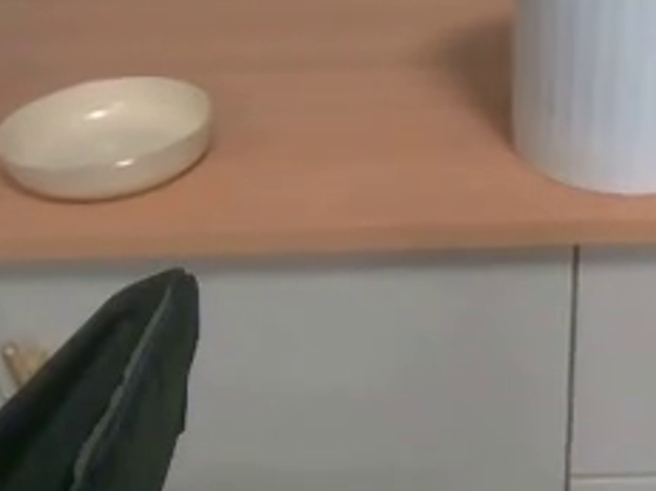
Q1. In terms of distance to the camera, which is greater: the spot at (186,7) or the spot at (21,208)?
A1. the spot at (186,7)

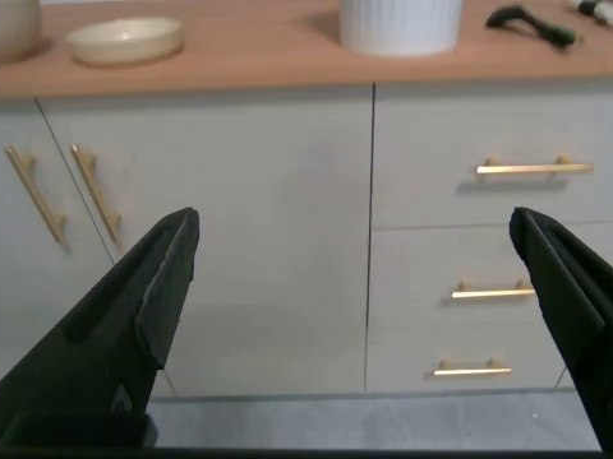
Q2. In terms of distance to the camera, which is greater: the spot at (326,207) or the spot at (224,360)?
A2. the spot at (224,360)

